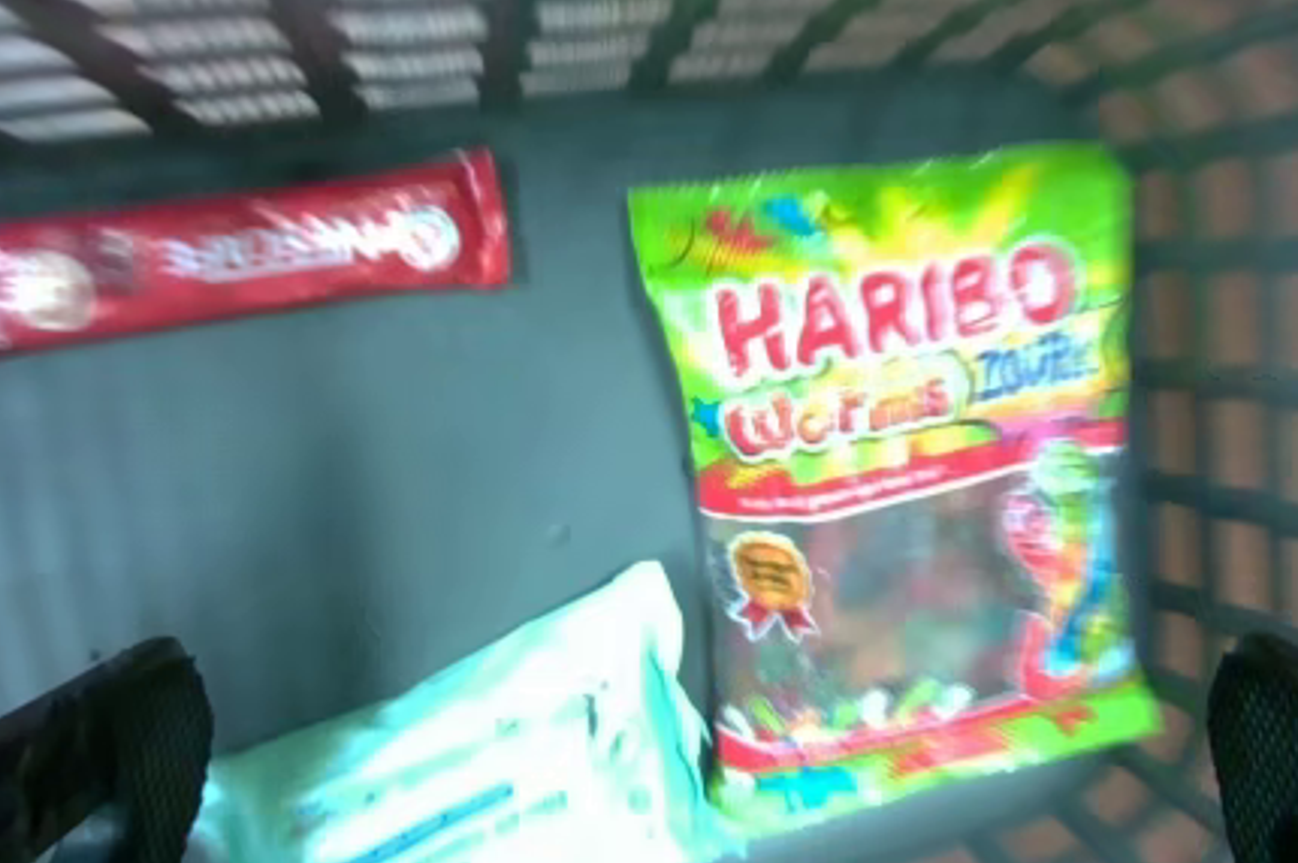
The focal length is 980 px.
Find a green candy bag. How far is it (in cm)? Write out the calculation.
Position in the image: (910, 466)
Edge pixels: (873, 163), (958, 776)
Size in pixels = sqrt((958 - 873)^2 + (776 - 163)^2) = 619 px
Actual size: about 17.4 cm
Distance from the camera = focal length * actual size / size in pixels = 980 * 17.4 / 619 = 27.5 cm
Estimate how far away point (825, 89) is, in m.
0.262
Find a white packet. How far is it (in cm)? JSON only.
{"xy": [502, 737], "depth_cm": 24.8}
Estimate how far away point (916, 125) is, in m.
0.269
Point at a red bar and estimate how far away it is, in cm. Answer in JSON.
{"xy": [143, 270], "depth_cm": 22.4}
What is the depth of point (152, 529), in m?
0.237
